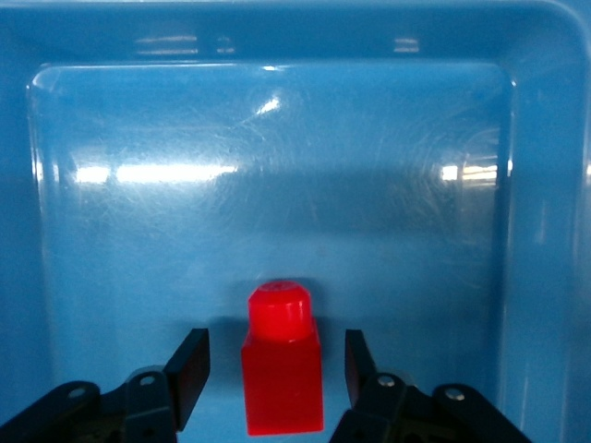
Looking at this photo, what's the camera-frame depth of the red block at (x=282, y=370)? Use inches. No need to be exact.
About 6 in.
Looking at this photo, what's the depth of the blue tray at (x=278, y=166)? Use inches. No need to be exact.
About 6 in.
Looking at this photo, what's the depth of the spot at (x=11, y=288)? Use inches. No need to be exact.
About 6 in.
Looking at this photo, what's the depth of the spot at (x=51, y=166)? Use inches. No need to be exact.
About 6 in.
